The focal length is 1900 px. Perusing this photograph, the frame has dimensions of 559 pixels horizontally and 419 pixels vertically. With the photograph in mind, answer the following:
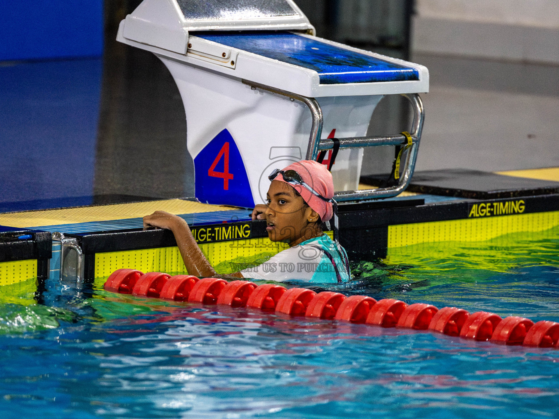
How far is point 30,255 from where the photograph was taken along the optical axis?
9634mm

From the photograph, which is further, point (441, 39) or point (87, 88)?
point (441, 39)

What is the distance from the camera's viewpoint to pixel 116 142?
1770 centimetres

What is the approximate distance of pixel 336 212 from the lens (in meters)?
9.56

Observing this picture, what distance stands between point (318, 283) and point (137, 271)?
39.1 inches

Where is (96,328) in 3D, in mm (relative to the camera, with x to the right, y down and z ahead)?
(-798, 518, 8287)

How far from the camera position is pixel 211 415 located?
645cm

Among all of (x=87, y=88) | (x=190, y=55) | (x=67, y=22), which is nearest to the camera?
(x=190, y=55)

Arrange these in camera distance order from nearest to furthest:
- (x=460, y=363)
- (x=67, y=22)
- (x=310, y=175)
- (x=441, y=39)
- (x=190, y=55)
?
(x=460, y=363) < (x=310, y=175) < (x=190, y=55) < (x=67, y=22) < (x=441, y=39)

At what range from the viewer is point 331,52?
11803 mm

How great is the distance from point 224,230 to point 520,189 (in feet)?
10.8

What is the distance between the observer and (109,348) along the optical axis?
304 inches

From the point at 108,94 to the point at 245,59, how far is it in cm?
1293

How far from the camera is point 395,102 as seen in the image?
87.8 feet

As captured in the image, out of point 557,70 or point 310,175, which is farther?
point 557,70

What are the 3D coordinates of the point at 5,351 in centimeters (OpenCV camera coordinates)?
(-110, 57, 762)

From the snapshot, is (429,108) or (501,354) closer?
(501,354)

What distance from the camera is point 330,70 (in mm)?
10858

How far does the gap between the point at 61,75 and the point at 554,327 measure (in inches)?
728

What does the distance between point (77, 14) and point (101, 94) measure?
596 centimetres

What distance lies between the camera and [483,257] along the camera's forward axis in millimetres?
11968

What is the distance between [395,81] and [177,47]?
1.32 metres

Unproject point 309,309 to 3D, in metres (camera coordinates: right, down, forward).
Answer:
(0.14, 0.46, 8.82)
